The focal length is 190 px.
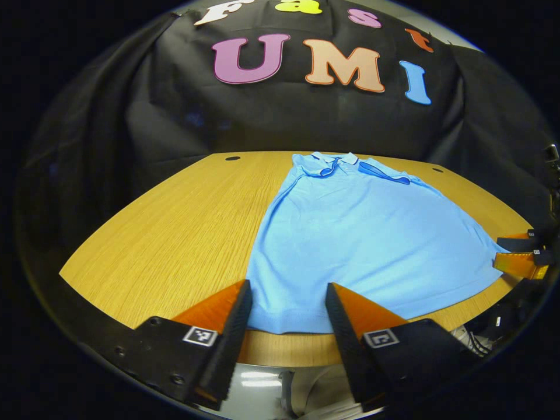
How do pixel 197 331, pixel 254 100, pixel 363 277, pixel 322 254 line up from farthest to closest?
pixel 254 100, pixel 322 254, pixel 363 277, pixel 197 331

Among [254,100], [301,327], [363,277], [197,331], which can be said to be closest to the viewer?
[197,331]

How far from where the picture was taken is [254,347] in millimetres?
102

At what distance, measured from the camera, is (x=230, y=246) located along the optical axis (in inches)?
8.22

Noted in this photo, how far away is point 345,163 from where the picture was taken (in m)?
0.52

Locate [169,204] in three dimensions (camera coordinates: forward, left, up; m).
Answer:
(0.316, 0.214, 0.013)

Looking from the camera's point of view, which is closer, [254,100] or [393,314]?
[393,314]

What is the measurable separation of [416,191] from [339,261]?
1.006 ft

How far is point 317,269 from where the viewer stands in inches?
6.75

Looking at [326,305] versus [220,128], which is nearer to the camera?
[326,305]

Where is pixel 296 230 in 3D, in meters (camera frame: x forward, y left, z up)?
(0.231, -0.021, -0.029)

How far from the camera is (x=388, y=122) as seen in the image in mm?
612

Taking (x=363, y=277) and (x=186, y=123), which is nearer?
(x=363, y=277)

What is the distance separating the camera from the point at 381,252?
7.21 inches

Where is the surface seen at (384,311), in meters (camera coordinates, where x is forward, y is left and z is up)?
(0.086, -0.063, -0.071)

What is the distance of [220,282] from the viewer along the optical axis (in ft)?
0.53

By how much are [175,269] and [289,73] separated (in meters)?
0.75

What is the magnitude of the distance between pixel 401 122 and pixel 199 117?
847 millimetres

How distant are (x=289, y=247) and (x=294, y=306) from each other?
8.1 cm

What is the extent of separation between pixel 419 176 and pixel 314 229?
18.62 inches

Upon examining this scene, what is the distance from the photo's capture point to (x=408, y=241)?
19.6cm

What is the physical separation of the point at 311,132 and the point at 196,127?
464mm

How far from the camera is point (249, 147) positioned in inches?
27.97
